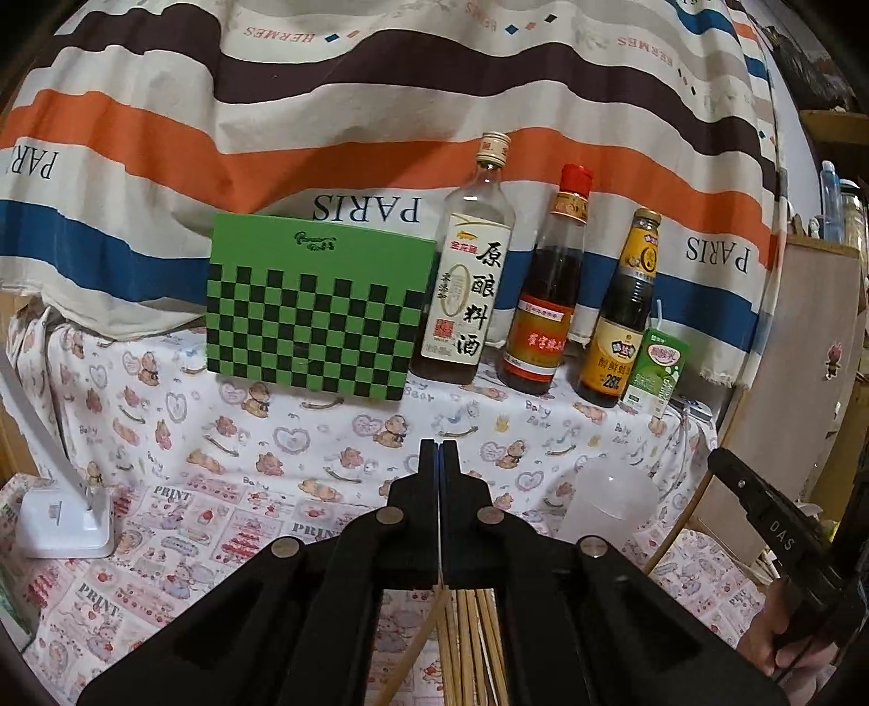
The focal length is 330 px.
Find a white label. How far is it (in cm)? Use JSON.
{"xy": [475, 246], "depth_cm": 28.8}
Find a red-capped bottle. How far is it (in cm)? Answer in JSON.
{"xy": [550, 288], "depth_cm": 31.9}
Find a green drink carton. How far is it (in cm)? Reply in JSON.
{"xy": [662, 356], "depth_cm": 35.9}
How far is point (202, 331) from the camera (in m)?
0.300
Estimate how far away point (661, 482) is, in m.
0.402
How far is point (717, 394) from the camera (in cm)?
41.0
